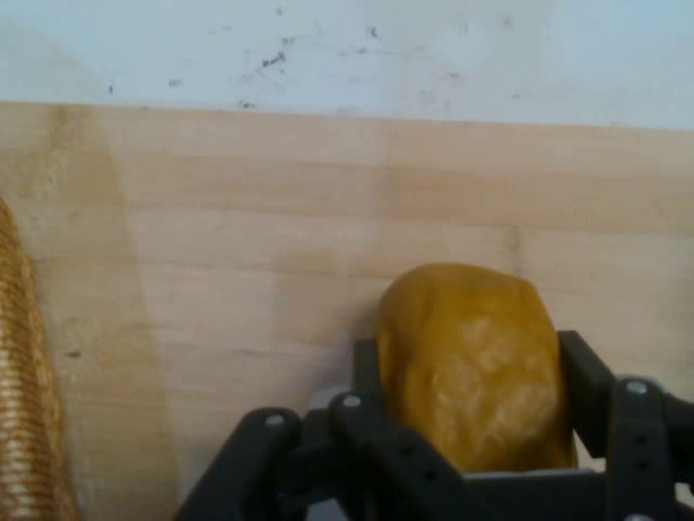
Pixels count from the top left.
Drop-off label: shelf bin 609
**Question:** Which is farther from the spot the photo was taken from, point (114, 461) or point (117, 118)? Tell me briefly.
**Answer:** I think point (117, 118).

**Question:** quick q: point (87, 390) under 20 centimetres from the cam? Return a boolean.
**Answer:** false

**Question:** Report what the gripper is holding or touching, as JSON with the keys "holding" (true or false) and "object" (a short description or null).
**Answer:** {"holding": true, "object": "rounded yellow-orange object, possibly a pepper"}

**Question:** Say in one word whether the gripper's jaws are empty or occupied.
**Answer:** Occupied

**Question:** I want to know how far point (81, 140) is from the camera. I need it in cm. Tell me briefly.
**Answer:** Around 29.2 centimetres.

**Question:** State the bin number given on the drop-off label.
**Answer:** The drop-off label gives bin number 609.

**Question:** camera to the yellow-orange pepper at (471, 364) distance pls
I need it in cm. Tell me briefly.
**Answer:** I'd say 15.8 centimetres.

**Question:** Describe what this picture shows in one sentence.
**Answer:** A black robotic gripper has a rounded yellow-orange object between its jaws above a light wooden surface, with the edge of a woven item at the left and a smudged white surface at the top.

